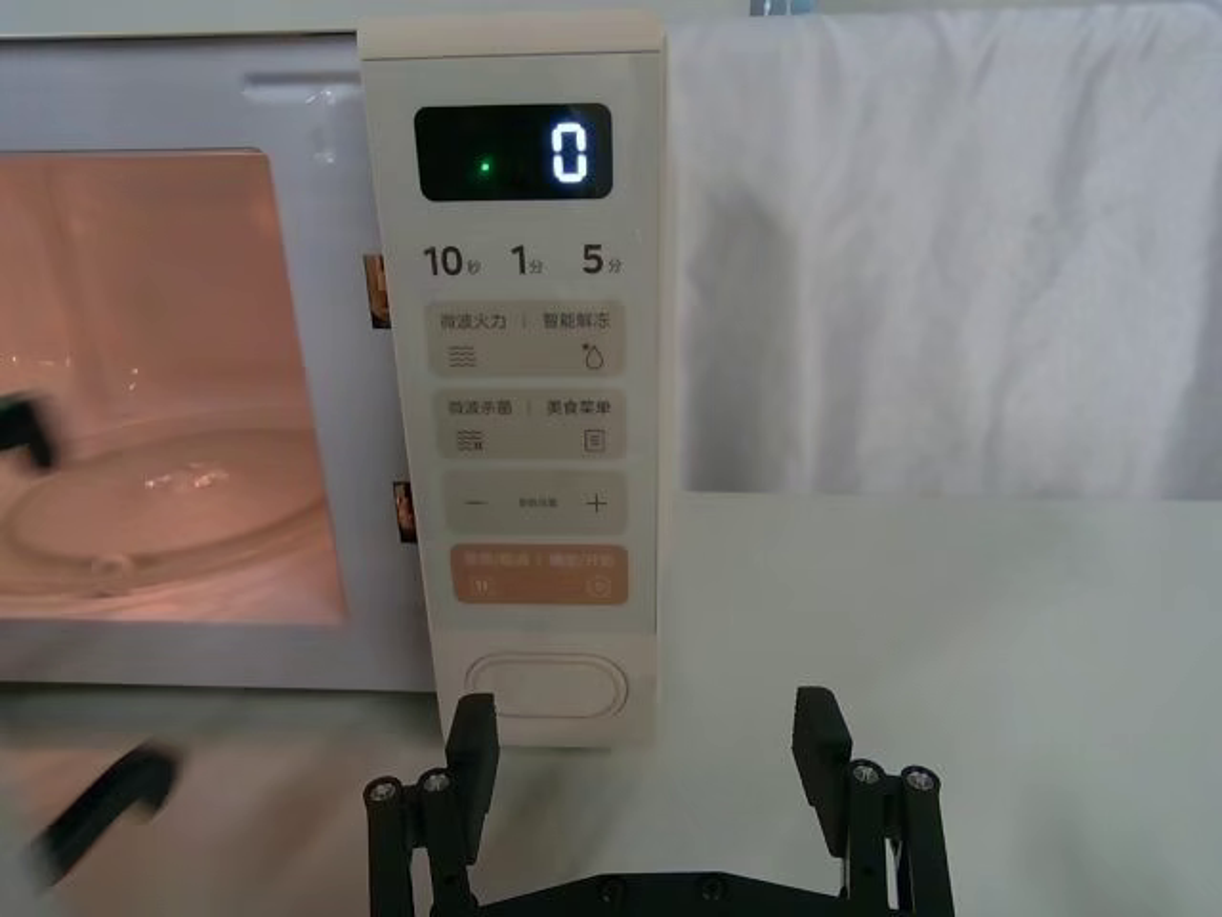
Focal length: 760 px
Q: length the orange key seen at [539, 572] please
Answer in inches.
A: My estimate is 2.3in.
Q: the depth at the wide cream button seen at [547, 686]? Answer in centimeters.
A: Roughly 26.7cm from the viewpoint.
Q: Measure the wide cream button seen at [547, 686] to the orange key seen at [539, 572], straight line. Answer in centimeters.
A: Roughly 4.7cm.
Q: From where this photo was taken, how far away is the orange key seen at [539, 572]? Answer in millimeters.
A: Approximately 248mm.
